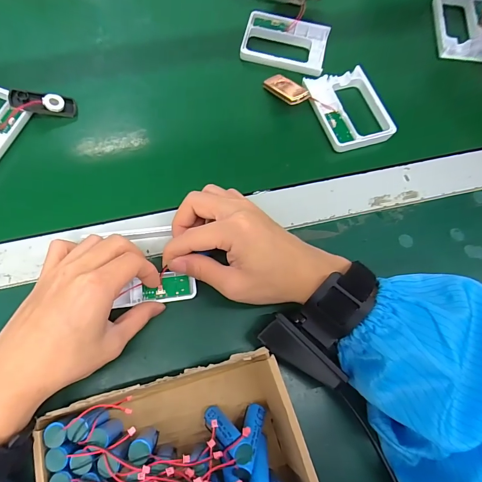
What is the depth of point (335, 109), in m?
0.354
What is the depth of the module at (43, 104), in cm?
34.9
